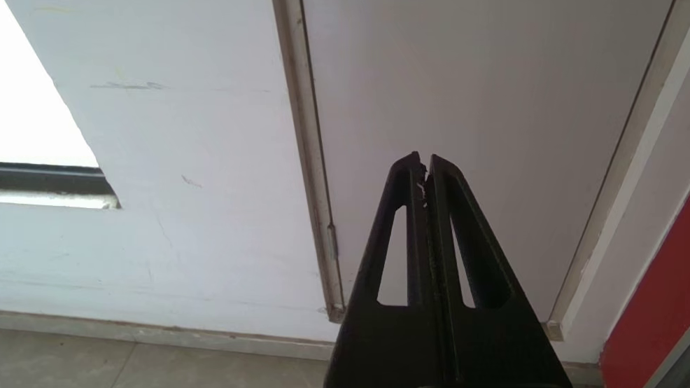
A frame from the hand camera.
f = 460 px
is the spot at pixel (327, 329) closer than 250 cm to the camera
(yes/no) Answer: yes
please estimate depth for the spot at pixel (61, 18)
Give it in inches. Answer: ~27.8 in
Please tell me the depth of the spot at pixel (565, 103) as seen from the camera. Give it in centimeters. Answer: ~68.1 cm
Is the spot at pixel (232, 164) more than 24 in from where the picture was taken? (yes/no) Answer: yes
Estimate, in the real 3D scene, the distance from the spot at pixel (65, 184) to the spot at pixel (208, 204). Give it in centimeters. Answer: ~33.7 cm
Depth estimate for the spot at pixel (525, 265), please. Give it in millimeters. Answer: ~937 mm
